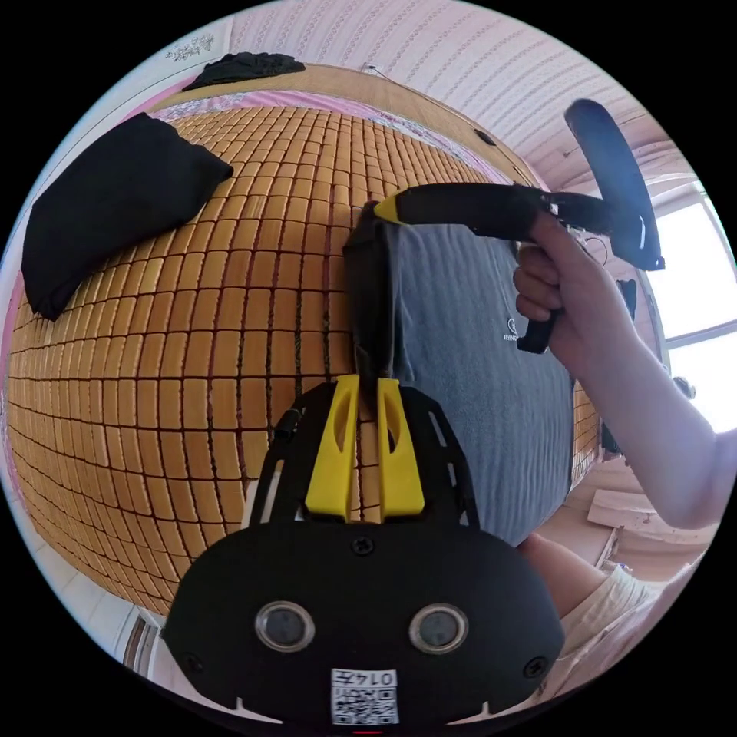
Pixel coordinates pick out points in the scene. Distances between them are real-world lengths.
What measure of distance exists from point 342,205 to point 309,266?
11.8 cm

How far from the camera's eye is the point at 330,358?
0.697ft

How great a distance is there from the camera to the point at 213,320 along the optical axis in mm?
172

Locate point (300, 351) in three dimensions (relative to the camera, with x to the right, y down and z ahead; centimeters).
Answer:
(-6.8, -2.4, 20.2)

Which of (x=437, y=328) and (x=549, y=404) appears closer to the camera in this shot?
(x=437, y=328)

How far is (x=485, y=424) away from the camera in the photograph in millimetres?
293

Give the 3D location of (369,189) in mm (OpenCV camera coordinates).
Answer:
(-2, -290, 262)

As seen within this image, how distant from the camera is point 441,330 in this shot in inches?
10.74

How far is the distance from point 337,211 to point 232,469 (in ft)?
1.053

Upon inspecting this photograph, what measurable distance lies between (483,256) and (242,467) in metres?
0.483

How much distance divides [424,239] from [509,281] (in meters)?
0.221

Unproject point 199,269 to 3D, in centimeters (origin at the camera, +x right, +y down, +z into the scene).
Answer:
(-18.2, -11.3, 16.8)

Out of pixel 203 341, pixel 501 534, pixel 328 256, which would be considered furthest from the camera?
pixel 501 534

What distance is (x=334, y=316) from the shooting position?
0.219m

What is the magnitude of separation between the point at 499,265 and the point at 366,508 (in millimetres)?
477

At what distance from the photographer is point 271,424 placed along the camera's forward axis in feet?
0.600

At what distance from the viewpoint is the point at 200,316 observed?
16.7 cm

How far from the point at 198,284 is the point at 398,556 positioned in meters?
0.263

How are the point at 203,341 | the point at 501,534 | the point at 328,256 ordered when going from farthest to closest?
the point at 501,534, the point at 328,256, the point at 203,341

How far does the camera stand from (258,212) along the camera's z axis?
0.196 meters

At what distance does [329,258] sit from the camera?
0.735 ft

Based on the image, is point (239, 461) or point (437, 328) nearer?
point (239, 461)

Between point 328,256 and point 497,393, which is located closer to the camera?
point 328,256
